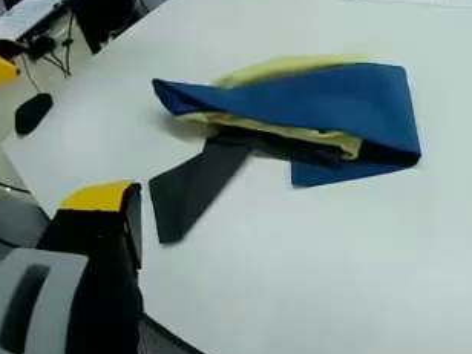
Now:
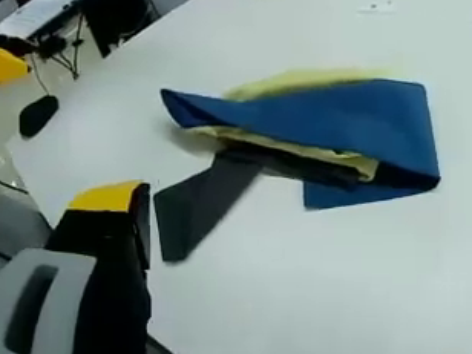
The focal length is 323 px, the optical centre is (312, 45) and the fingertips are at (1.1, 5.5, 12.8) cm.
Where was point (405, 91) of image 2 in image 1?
[386, 73]
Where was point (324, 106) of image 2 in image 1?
[308, 90]
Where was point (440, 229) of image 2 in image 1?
[425, 205]
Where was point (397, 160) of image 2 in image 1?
[379, 138]
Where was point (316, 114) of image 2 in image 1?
[301, 97]
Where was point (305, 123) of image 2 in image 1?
[291, 106]
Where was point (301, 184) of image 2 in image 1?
[288, 164]
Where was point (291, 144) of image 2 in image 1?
[278, 127]
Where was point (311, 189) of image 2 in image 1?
[298, 168]
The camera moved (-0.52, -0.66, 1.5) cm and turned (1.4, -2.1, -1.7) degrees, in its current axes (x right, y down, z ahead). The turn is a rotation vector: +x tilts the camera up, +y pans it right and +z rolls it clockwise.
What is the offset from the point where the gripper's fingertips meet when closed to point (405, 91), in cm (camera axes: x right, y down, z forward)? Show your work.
In image 1: (386, 73)
Lens distortion: small
With the camera's turn undone = (386, 73) rotated by (-1.4, 2.1, 1.7) degrees = (398, 84)
Shift in x = 398 - 405 = -7 px, too small to triangulate
Estimated depth ≈ 32.9 cm
Right of the camera ≈ 9.8 cm
Down from the camera ≈ 4.8 cm
Offset = (right, down, depth) - fingertips = (9.8, 4.8, 32.9) - (1.1, 5.5, 12.8) = (8.7, -0.7, 20.1) cm
Between the fingers? no
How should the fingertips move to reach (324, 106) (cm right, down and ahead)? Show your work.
In image 1: (308, 90)
Lens distortion: small
With the camera's turn undone = (308, 90) rotated by (-1.4, 2.1, 1.7) degrees = (318, 98)
Shift in y = 98 - 106 = -8 px, too small to triangulate
Estimated depth ≈ 31.9 cm
Right of the camera = (x - centre x) × depth / focal length = (324 - 312) × 31.9 / 323 = 1.2 cm
Down from the camera = (y - centre y) × depth / focal length = (106 - 45) × 31.9 / 323 = 6.0 cm
Offset = (right, down, depth) - fingertips = (1.2, 6.0, 31.9) - (1.1, 5.5, 12.8) = (0.1, 0.5, 19.1) cm
Between the fingers? no
